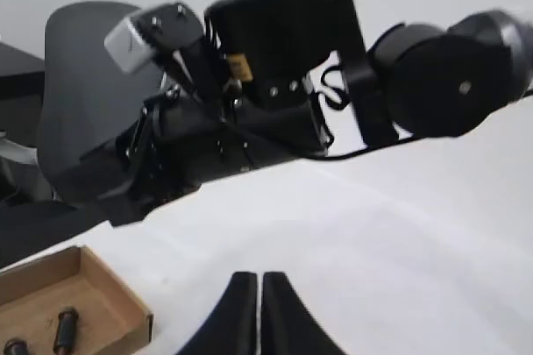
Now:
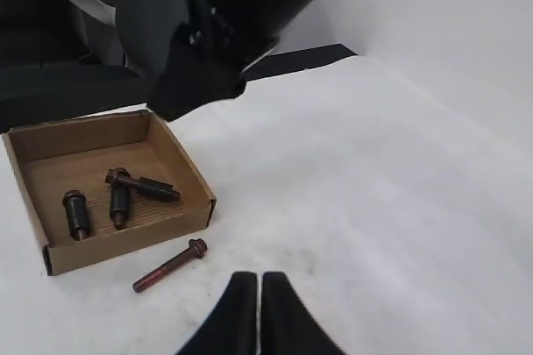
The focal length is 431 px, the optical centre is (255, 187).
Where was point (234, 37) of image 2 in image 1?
moved
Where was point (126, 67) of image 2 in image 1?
[56, 199]
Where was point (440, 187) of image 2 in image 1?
[353, 253]
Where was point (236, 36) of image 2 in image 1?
moved
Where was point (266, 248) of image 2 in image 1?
hidden
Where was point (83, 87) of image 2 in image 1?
[13, 235]
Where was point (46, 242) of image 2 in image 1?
out of view
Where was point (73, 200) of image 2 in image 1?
[14, 348]
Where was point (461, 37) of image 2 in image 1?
[341, 125]
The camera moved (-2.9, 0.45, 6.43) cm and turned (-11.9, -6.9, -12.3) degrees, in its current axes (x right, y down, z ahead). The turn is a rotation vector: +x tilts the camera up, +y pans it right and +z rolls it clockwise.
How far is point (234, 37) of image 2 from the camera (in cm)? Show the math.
Same point in image 1: it moved, so can't triangulate
Depth ≈ 25.9 cm
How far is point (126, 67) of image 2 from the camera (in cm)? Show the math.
Same point in image 1: (56, 199)
Lens distortion: small
Corrected for the turn = (56, 199) rotated by (11.9, 6.9, 12.3) degrees = (123, 74)
Disparity in y = 74 - 67 = 7 px, too small to triangulate
Depth ≈ 117.1 cm
